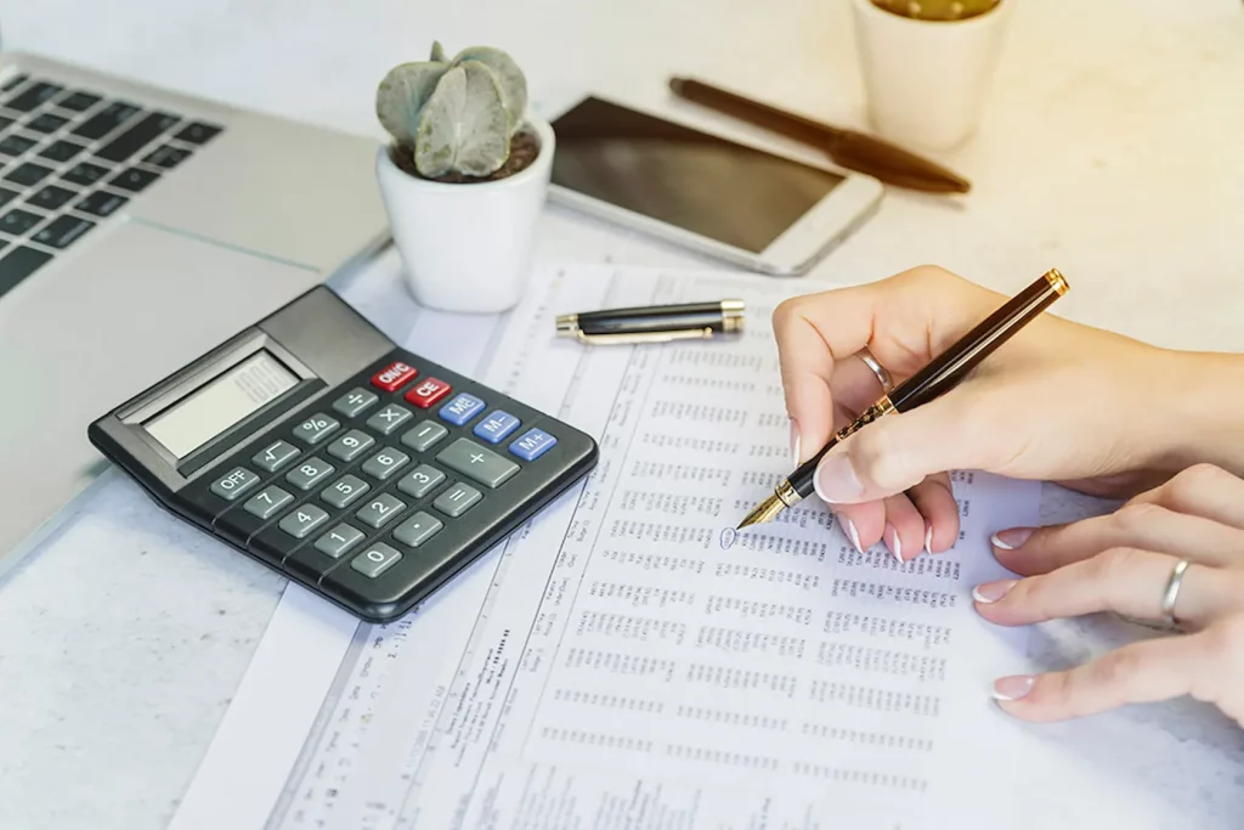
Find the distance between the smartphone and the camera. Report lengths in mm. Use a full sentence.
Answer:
The depth of the smartphone is 686 mm.
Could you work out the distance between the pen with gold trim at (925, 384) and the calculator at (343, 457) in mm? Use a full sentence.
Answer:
The direct distance between the pen with gold trim at (925, 384) and the calculator at (343, 457) works out to 174 mm.
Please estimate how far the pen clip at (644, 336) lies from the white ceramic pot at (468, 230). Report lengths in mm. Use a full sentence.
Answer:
A straight line from the pen clip at (644, 336) to the white ceramic pot at (468, 230) would be 67 mm long.
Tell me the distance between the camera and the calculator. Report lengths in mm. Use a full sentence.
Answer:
The camera sees the calculator at a depth of 574 mm.
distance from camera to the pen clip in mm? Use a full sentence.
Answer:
The z-distance from the camera to the pen clip is 629 mm.
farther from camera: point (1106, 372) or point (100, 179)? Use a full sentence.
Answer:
Depth comparison of point (1106, 372) and point (100, 179): the farther is point (100, 179).
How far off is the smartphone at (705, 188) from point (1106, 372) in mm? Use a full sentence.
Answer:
The real-world distance between point (1106, 372) and the smartphone at (705, 188) is approximately 185 mm.
